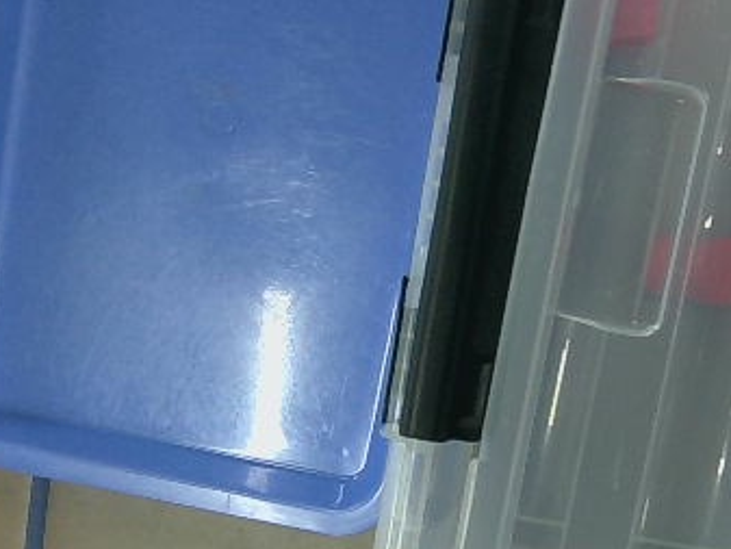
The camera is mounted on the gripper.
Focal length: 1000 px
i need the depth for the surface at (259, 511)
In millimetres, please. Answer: Close to 509mm.
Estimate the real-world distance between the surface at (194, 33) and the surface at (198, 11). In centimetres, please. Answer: They're about 1.1cm apart.
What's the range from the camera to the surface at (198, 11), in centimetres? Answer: Close to 52.9cm.
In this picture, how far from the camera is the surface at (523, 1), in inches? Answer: About 13.3in from the camera.
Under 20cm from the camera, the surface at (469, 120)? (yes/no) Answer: no
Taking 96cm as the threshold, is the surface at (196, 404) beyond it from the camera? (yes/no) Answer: no
